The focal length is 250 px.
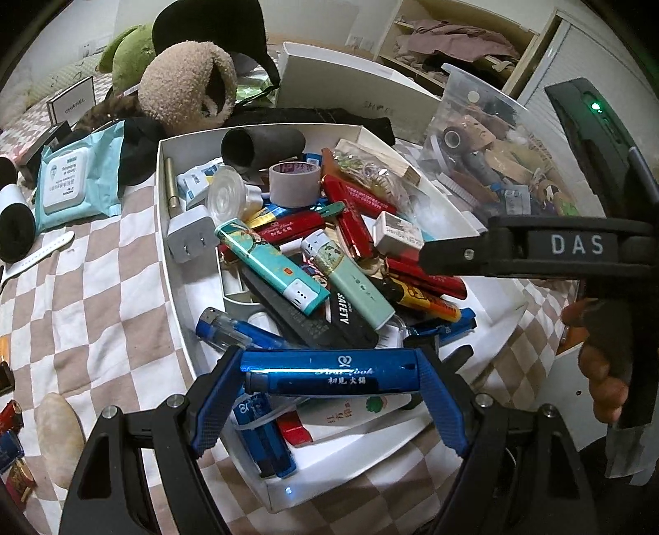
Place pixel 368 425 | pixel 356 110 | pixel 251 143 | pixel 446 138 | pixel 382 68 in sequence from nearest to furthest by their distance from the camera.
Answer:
pixel 368 425
pixel 251 143
pixel 446 138
pixel 356 110
pixel 382 68

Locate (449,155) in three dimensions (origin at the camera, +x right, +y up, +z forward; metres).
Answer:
(0.206, 0.213, 0.352)

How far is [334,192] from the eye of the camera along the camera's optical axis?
20.6cm

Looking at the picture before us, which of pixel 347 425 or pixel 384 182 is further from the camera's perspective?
pixel 384 182

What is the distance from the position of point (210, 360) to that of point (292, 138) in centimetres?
23.3

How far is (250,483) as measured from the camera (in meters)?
0.078

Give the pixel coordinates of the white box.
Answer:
(162, 197)

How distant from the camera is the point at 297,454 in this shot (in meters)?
0.129

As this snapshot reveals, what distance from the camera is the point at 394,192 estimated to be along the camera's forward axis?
22.7 centimetres

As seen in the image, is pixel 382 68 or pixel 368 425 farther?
pixel 382 68

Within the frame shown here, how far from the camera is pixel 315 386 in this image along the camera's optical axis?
0.102 metres

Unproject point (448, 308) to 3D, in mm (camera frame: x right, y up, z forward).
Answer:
(99, -21, 189)

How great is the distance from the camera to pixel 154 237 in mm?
182

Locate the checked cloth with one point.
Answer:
(98, 288)

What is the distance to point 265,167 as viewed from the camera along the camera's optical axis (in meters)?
0.221

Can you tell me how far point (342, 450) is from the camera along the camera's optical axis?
13.2cm

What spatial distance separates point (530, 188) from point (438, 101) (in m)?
0.255

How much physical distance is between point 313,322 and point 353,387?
1.91 inches

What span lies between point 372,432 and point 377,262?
0.123m
